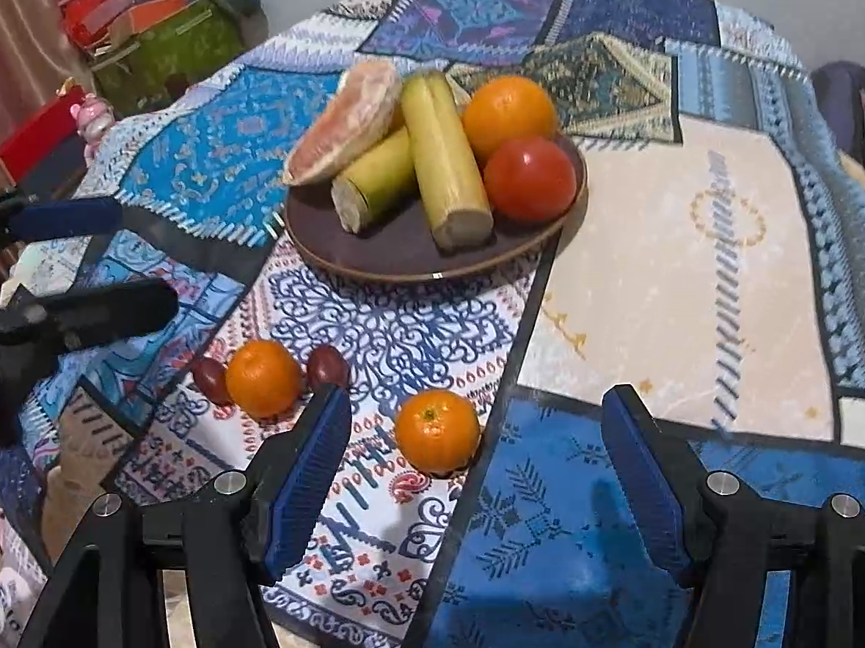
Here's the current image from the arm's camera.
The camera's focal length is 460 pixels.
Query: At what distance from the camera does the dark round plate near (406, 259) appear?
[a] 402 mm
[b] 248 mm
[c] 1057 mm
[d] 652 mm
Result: b
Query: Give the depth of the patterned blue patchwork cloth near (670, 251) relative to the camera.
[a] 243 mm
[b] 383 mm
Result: a
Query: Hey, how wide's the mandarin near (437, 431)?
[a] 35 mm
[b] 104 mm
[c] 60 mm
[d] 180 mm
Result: a
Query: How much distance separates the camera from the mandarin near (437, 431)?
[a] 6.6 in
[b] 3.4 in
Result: a
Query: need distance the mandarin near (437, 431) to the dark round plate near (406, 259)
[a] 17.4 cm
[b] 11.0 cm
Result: b
